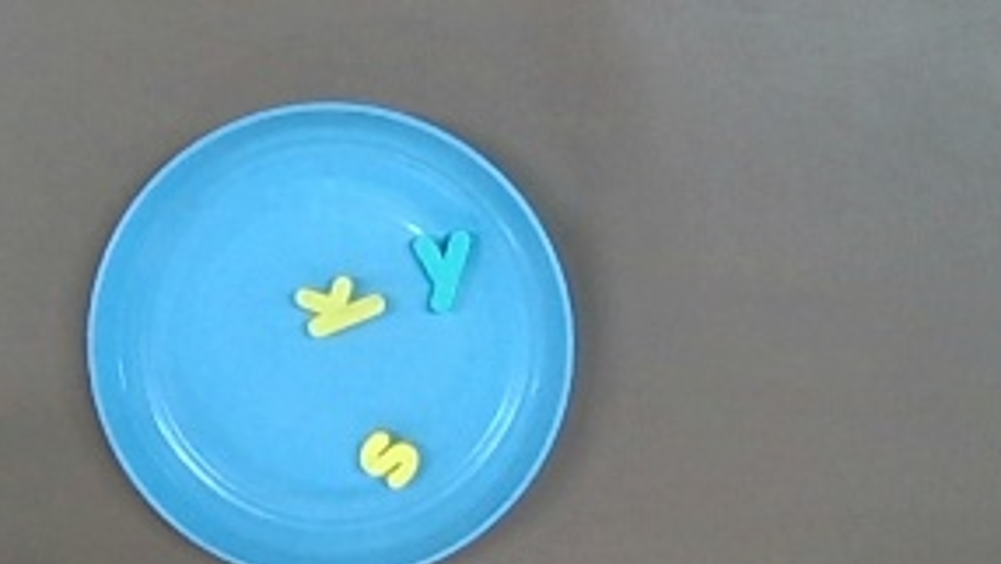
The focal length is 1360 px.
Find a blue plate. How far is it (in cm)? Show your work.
Pixel: (204, 380)
Endpoints: (89, 343), (575, 343)
Size in pixels = 575 − 89 = 486 px
True size ≈ 19.9 cm
Depth = focal length × true size / size in pixels = 1360 × 19.9 / 486 = 55.7 cm
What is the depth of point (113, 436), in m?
0.558
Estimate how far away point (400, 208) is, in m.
0.567
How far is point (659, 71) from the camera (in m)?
0.565
